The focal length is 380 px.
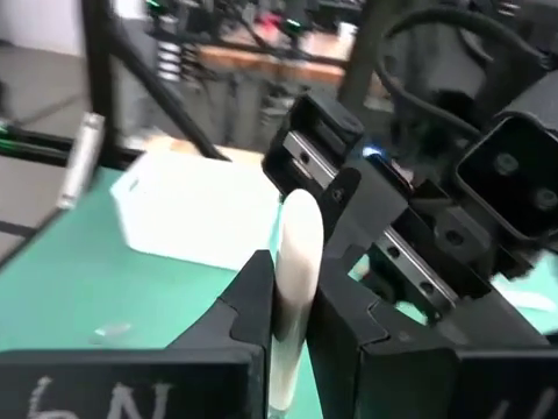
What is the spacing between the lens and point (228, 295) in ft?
0.251

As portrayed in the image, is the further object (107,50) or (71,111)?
(71,111)

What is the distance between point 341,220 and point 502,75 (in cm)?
11.1

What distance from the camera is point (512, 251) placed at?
155 mm

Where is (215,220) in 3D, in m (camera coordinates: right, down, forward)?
(-0.082, 0.014, 0.486)

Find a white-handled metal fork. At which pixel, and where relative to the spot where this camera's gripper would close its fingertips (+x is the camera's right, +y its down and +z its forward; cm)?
(294, 262), offset (-0.1, -0.7, -3.0)

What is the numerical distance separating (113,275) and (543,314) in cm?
53.4

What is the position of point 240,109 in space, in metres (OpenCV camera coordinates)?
(-0.190, -0.480, 1.818)

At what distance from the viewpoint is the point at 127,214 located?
0.462 metres

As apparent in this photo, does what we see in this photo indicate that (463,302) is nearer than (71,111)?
Yes

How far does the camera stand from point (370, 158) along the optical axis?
166mm

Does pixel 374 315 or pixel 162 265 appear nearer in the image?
pixel 374 315

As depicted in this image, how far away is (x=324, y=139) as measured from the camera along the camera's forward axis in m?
0.175

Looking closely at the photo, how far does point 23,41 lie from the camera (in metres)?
3.756

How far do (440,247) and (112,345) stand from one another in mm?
328

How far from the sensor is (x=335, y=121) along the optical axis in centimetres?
16.6

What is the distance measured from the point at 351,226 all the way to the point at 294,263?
76 millimetres

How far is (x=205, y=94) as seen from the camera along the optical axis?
170.5 cm
